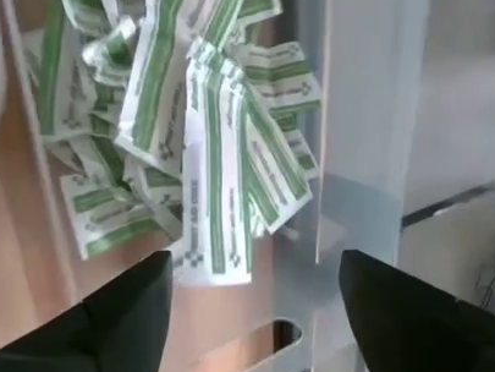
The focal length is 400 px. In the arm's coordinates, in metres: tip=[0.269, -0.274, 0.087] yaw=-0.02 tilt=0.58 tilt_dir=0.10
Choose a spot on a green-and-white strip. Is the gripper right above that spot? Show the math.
Green-and-white strip: pixel (275, 66)
Going straight down, the gripper lands at: (211, 232)
Error right in the image: about 0.060 m
Error up in the image: about 0.054 m
Image right, in the arm's axes = (cos(yaw), sin(yaw)) = (cos(-0.02), sin(-0.02)) = (1.000, -0.020)
Image up, in the arm's axes = (-sin(yaw), cos(yaw)) = (0.020, 1.000)
Move = error right * image right + error up * image up = 0.060 * (1.000, -0.020) + 0.054 * (0.020, 1.000) = (0.061, 0.053) m
New position = tip + move = (0.269, -0.274) + (0.061, 0.053) = (0.330, -0.221) m
Distance to move = sqrt(0.061^2 + 0.053^2) = 0.081 m
Lined up (within 0.02 m)? 0.081 >= 0.02, so no
